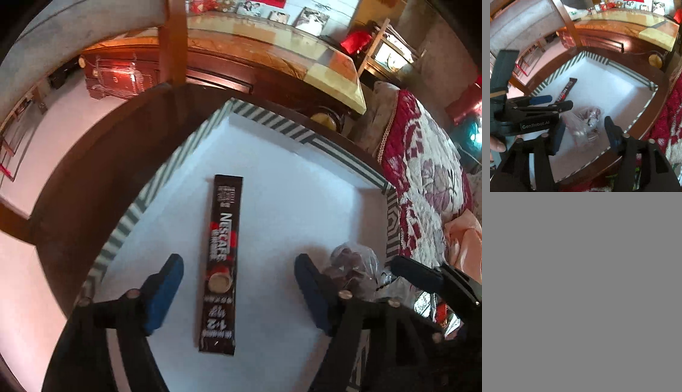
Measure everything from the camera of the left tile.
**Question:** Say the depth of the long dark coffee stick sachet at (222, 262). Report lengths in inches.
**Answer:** Around 5.2 inches.

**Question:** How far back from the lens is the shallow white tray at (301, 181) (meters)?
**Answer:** 0.183 meters or so.

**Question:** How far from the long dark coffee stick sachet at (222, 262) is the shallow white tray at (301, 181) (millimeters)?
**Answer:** Around 115 millimeters, point to point.

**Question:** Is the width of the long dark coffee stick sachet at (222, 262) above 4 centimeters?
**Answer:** No.

